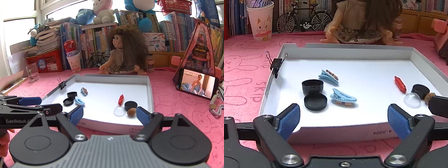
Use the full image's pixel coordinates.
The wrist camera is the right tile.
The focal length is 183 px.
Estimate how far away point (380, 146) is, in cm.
20.2
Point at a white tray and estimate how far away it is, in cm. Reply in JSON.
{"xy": [346, 135], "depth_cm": 19.3}
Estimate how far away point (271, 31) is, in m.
0.48
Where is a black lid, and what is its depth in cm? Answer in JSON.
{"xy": [316, 102], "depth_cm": 25.4}
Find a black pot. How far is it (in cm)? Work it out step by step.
Location: (312, 85)
Edge pixels: (302, 88), (323, 84)
Size in the image = sqrt((323 - 302)^2 + (88 - 84)^2) = 21 px
Real size: about 3.3 cm
Depth = focal length * real size / size in the image = 183 * 3.3 / 21 = 28.8 cm
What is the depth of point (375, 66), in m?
0.39
